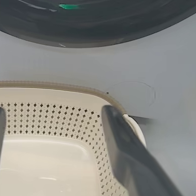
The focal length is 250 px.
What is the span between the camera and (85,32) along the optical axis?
327mm

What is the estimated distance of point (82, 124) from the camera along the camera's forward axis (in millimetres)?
455

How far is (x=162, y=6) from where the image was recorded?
12.14 inches

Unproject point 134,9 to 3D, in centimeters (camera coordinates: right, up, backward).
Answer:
(4.5, 10.9, -31.0)

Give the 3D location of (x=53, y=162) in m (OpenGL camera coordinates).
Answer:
(-0.080, -0.118, -0.449)

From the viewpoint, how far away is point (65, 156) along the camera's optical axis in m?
0.460

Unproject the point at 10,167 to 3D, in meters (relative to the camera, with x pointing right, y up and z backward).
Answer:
(-0.155, -0.125, -0.422)

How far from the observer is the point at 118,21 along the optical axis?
31.8 cm

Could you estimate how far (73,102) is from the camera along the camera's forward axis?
1.401 ft

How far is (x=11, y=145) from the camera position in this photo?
1.460ft

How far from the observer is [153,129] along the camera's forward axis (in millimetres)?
598

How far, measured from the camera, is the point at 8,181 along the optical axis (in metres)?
0.407
